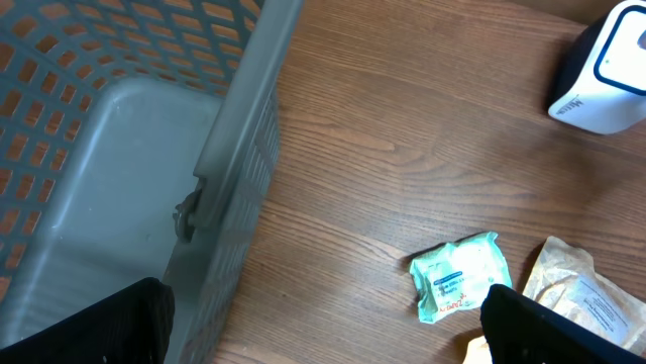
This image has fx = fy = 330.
The axial distance from the jaws to the packet seen at [456, 271] is 0.215 metres.
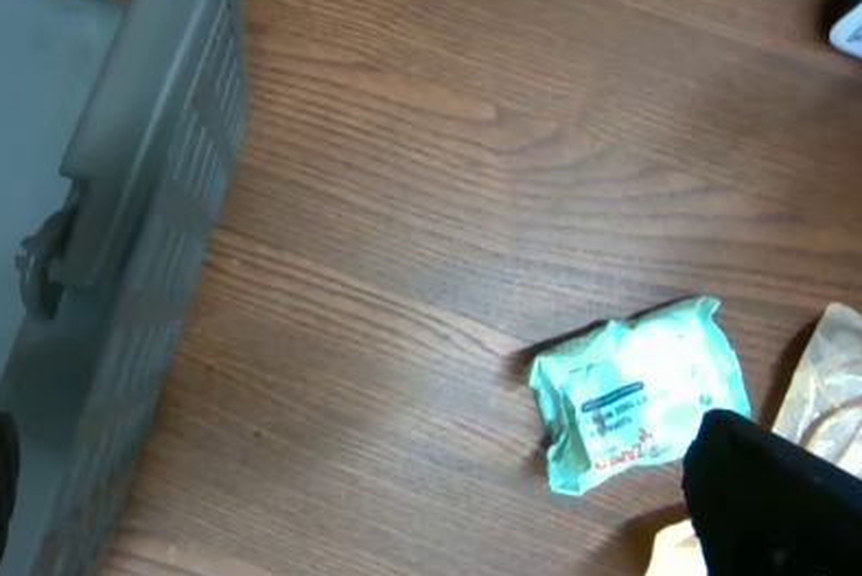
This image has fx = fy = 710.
The axial distance from the jaws to the packet seen at [631, 382] is 0.215 metres.
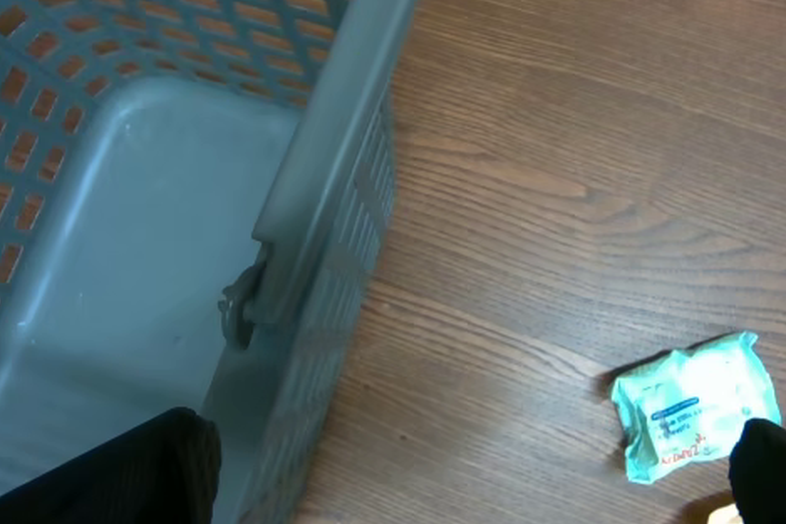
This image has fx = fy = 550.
The axial distance from the jaws to the grey basket seen at [153, 168] is 0.311 metres.
